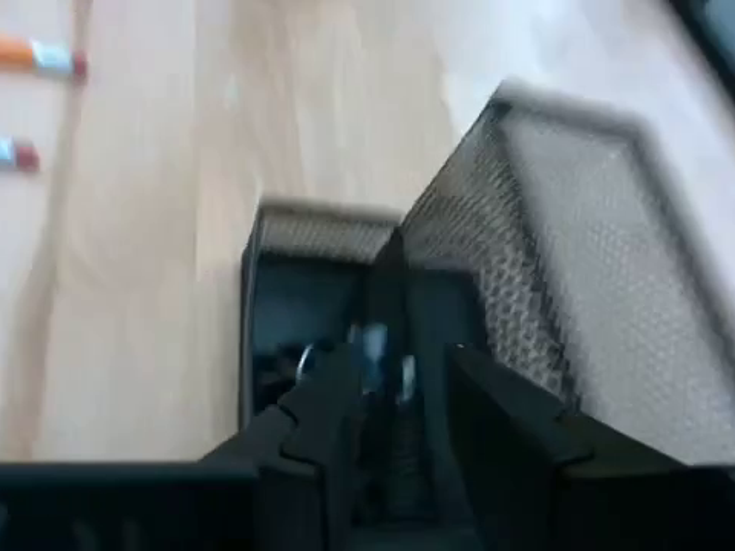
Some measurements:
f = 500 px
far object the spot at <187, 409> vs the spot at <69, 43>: The spot at <69, 43>
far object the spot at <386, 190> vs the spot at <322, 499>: The spot at <386, 190>
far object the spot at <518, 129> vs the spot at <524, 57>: The spot at <524, 57>
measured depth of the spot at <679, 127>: 374 mm
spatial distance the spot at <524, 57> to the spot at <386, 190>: 179 mm
